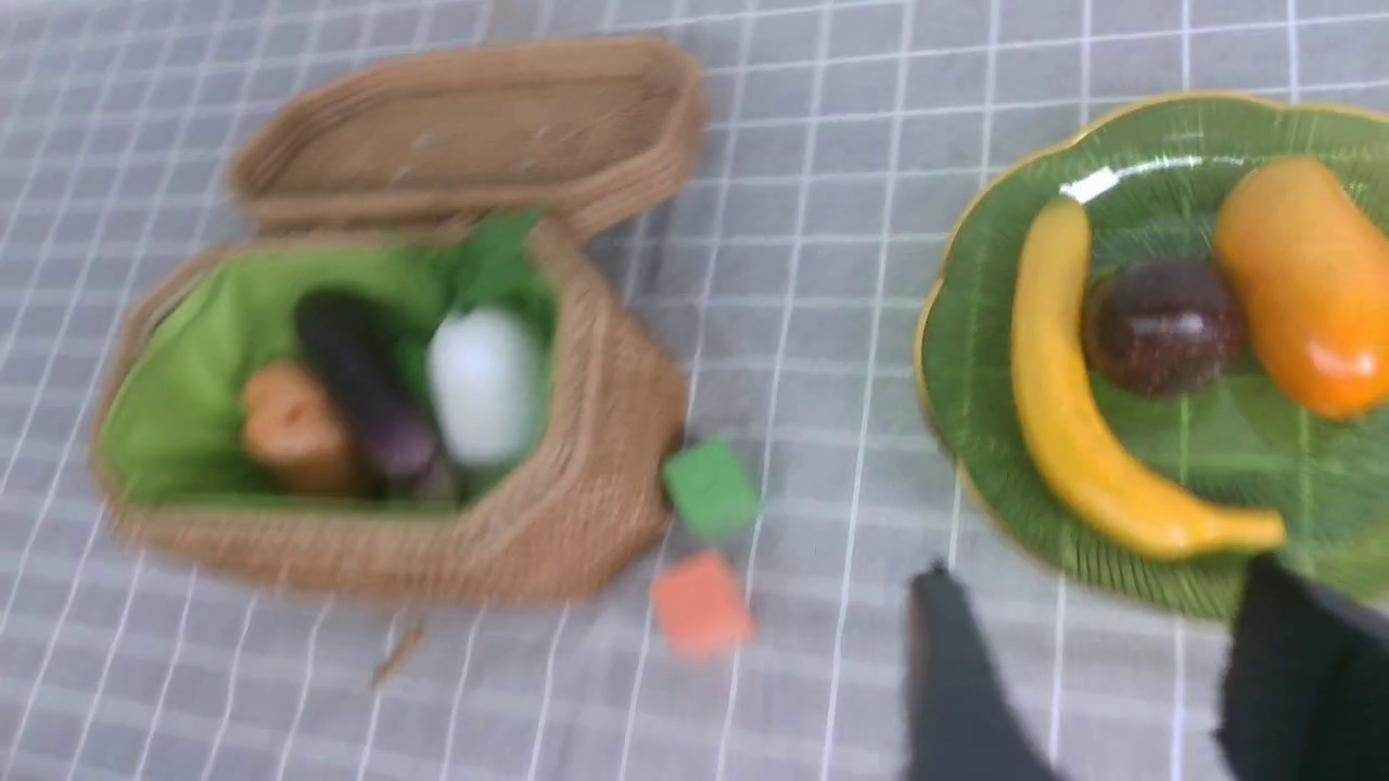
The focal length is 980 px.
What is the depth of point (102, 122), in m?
0.814
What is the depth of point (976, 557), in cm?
46.9
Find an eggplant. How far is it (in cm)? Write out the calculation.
Position in the image: (344, 329)
Opposite edges: (325, 289), (411, 498)
Span in the image = √((411 − 325)² + (498 − 289)²) = 226 px
Physical span ≈ 11.6 cm
Distance = focal length × physical span ÷ span in the image = 980 × 11.6 ÷ 226 = 50.3 cm
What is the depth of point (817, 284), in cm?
54.7
